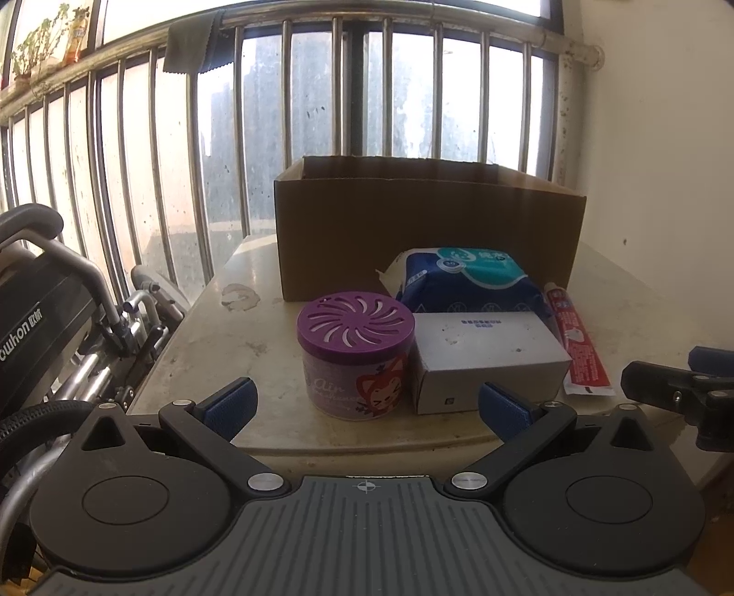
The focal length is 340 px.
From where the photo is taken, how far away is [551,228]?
29.6 cm

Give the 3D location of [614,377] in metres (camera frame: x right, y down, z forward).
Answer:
(0.186, 0.056, 0.222)

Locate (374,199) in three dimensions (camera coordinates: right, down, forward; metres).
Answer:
(-0.001, -0.085, 0.270)

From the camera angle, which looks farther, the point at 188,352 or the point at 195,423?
the point at 188,352

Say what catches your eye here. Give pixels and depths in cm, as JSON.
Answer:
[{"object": "purple air freshener", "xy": [356, 355], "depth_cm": 17.1}, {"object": "white box", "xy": [486, 360], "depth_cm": 18.9}]

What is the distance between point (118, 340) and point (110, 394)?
0.082 metres

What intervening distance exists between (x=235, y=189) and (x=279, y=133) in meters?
0.177

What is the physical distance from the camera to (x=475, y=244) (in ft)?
0.973

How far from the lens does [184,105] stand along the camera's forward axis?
656 mm

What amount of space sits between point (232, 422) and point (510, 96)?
3.048ft

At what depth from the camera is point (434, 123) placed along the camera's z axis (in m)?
0.729

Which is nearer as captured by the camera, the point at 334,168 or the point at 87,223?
the point at 334,168

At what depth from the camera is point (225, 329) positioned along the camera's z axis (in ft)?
0.885

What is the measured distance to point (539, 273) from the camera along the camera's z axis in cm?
32.0

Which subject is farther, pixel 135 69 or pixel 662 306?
pixel 135 69

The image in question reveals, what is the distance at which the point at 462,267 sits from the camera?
0.780ft

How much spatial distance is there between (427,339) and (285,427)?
9.7 centimetres

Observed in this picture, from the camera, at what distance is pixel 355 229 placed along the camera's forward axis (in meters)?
0.281
